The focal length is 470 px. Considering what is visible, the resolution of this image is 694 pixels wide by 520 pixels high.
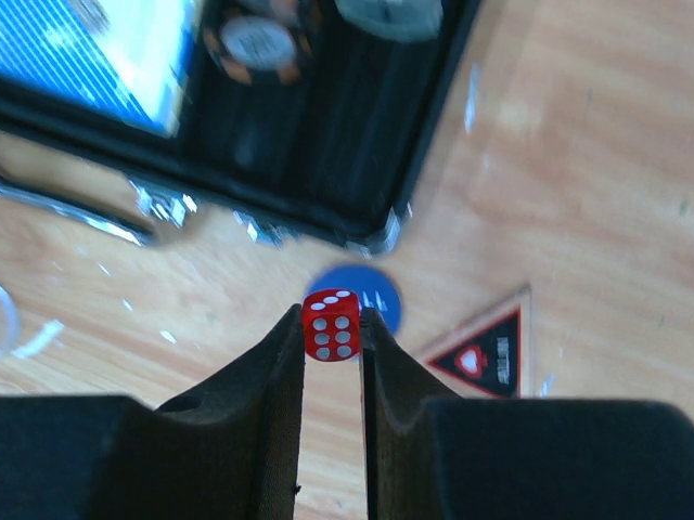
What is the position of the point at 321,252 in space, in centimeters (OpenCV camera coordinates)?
(-1.2, -0.3, 22.5)

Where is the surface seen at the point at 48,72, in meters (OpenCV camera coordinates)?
(-0.121, -0.077, 0.190)

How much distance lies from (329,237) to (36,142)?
0.410ft

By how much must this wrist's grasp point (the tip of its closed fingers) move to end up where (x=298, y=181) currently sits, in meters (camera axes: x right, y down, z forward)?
(-0.017, -0.052, 0.049)

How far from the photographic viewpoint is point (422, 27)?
0.570 ft

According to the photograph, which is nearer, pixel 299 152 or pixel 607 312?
pixel 299 152

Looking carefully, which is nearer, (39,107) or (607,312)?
(39,107)

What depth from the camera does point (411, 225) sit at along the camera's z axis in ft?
0.717

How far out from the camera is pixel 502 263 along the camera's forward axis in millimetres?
218

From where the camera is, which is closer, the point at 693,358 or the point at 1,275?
the point at 693,358

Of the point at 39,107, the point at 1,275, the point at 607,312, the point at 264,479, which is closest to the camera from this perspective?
the point at 264,479

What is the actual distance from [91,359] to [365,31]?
21.1 centimetres

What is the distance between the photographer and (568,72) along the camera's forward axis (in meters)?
0.199

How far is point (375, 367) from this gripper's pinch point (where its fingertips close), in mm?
56

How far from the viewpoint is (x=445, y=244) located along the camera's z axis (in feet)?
0.718

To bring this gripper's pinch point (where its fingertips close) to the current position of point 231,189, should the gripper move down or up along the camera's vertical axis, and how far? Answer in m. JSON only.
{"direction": "up", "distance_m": 0.046}

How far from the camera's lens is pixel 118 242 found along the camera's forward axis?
233 millimetres

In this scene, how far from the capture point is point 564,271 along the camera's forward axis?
216 mm

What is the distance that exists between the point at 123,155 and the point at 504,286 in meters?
0.176

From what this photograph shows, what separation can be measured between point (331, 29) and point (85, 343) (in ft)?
0.649

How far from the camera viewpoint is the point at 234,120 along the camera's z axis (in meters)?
0.196

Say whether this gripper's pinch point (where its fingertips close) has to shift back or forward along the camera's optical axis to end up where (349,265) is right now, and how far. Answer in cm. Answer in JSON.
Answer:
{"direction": "forward", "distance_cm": 7.3}

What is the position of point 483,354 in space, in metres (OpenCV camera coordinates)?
(0.066, 0.046, 0.224)

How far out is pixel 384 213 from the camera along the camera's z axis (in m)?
0.187

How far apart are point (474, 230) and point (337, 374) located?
3.86 inches

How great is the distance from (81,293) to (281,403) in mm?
204

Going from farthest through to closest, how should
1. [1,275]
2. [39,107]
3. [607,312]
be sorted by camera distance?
[1,275] → [607,312] → [39,107]
